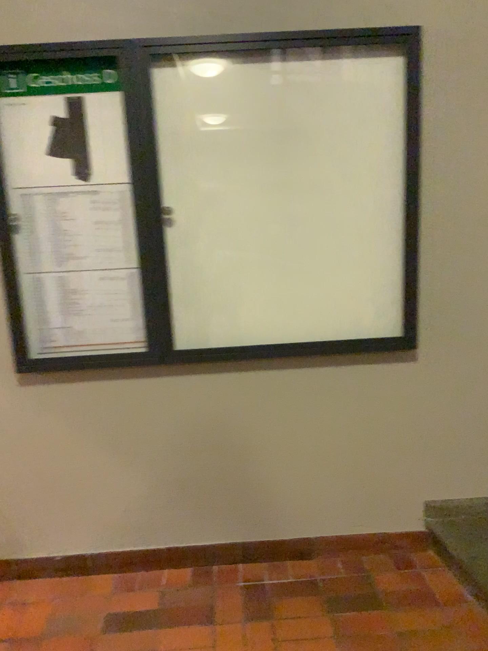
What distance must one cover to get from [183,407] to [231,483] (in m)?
0.38

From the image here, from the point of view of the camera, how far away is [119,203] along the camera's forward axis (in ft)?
6.42

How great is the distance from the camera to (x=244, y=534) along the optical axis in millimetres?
2232

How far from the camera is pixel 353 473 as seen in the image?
7.21 feet

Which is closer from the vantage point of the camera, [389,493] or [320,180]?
[320,180]

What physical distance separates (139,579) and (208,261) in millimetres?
1290

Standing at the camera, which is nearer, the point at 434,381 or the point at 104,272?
the point at 104,272

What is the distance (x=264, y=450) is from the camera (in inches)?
85.3

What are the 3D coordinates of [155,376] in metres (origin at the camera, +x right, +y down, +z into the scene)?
(-0.34, 0.22, 2.07)

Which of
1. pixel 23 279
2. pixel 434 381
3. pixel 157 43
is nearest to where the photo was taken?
pixel 157 43

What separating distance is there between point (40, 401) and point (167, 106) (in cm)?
119

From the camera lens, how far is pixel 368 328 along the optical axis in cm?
209

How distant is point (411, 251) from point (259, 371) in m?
0.73

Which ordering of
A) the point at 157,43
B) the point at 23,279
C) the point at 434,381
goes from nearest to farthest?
1. the point at 157,43
2. the point at 23,279
3. the point at 434,381

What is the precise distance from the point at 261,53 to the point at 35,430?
162 cm

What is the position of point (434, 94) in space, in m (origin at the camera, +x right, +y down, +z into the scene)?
(0.68, -0.80, 1.93)

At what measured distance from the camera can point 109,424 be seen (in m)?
2.12

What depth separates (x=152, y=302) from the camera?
6.59 ft

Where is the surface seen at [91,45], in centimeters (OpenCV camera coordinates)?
(-52, -93, 185)

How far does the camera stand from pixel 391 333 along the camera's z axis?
2094mm

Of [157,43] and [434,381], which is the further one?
[434,381]

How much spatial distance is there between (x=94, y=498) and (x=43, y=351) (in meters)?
0.63

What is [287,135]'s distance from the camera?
76.3 inches
